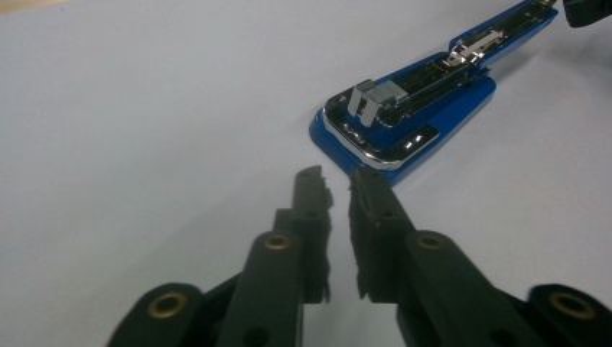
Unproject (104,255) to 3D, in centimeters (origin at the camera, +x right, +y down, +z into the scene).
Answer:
(-8.2, 3.3, 12.7)

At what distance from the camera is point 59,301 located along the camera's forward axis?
0.116m

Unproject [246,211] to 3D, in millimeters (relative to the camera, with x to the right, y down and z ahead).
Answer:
(-28, 18, 145)

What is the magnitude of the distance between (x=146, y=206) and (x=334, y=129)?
0.316ft

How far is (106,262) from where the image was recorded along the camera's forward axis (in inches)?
4.94

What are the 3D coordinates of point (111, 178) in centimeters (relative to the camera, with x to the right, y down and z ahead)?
(-9.2, 0.2, 14.7)

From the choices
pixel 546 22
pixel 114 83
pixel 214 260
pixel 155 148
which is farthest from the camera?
pixel 546 22

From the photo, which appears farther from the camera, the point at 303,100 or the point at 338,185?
the point at 303,100

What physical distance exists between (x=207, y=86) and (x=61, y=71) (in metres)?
0.083

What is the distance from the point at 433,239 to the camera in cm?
7.1

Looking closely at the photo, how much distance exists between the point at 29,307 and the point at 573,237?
24.2 centimetres

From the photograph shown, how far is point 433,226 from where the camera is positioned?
0.153 meters

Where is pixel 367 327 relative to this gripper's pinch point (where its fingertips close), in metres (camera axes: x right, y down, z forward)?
(0.014, 0.053, 0.009)

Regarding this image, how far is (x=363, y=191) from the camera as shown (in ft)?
0.300

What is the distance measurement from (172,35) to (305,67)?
94mm

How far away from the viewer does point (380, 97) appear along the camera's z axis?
5.70 inches

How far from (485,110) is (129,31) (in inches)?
9.67

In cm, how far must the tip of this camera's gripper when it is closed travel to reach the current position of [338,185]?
4.7

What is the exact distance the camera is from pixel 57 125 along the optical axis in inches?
6.29

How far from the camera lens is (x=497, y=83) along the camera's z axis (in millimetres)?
229

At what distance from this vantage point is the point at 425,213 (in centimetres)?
15.6

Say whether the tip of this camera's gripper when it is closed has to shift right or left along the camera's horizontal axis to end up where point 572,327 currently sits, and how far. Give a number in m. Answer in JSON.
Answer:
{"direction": "right", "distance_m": 0.034}

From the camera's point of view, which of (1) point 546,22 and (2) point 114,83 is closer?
(2) point 114,83

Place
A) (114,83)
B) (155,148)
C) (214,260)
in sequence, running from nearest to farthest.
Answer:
(214,260), (155,148), (114,83)

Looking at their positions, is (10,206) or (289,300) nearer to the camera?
(289,300)

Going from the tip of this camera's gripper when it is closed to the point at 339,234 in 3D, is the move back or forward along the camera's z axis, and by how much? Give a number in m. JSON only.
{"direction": "forward", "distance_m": 0.031}

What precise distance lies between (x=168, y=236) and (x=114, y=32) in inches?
6.16
